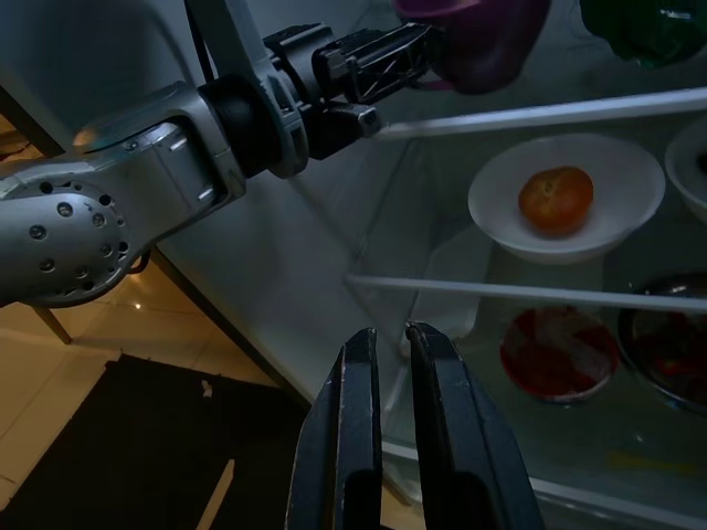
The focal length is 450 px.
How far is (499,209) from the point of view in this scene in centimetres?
41.0

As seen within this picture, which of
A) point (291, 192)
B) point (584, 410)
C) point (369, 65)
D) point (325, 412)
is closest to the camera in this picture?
point (325, 412)

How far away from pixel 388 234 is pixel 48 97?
14.30 inches

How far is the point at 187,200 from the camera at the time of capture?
0.196 m

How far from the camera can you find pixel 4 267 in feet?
0.519

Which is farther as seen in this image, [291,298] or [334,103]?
[291,298]

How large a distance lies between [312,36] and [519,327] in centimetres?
40.7

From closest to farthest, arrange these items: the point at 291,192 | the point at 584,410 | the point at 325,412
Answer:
the point at 325,412
the point at 291,192
the point at 584,410

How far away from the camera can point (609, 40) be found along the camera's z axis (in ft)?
0.854

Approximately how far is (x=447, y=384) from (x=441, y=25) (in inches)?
8.55

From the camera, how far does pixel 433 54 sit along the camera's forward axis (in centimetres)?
24.1

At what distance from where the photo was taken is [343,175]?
43.9cm

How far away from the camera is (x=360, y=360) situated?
8.8 cm

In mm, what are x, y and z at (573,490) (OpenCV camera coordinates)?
(229, 241, 462)

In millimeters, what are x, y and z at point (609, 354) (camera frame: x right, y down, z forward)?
(271, 101, 472)

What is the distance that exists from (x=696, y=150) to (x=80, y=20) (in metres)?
0.438

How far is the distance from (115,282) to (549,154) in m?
0.378

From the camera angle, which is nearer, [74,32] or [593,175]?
[74,32]

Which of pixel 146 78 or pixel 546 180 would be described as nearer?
pixel 146 78

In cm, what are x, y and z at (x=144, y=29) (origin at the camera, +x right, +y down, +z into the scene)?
(-11.8, -13.0, 25.1)

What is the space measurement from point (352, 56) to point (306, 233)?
0.677 ft

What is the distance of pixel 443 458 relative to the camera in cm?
7.1

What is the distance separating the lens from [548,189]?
37.5cm
